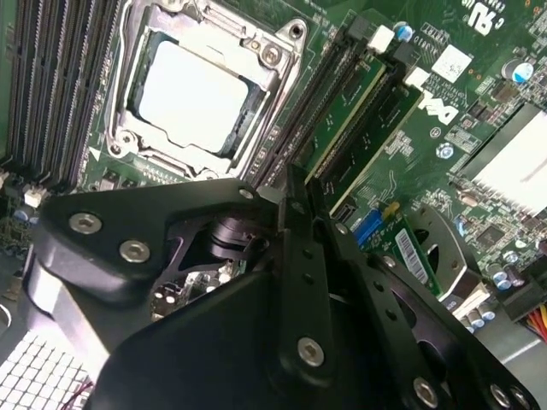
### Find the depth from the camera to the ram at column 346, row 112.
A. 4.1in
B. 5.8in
B

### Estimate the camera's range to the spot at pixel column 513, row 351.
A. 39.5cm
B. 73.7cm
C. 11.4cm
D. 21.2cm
D

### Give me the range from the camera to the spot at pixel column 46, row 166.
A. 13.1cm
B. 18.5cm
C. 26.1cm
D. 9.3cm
B

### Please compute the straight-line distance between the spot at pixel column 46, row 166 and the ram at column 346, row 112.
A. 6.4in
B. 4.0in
A

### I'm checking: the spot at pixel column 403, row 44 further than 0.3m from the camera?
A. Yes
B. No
B

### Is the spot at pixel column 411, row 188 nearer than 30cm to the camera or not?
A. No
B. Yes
B

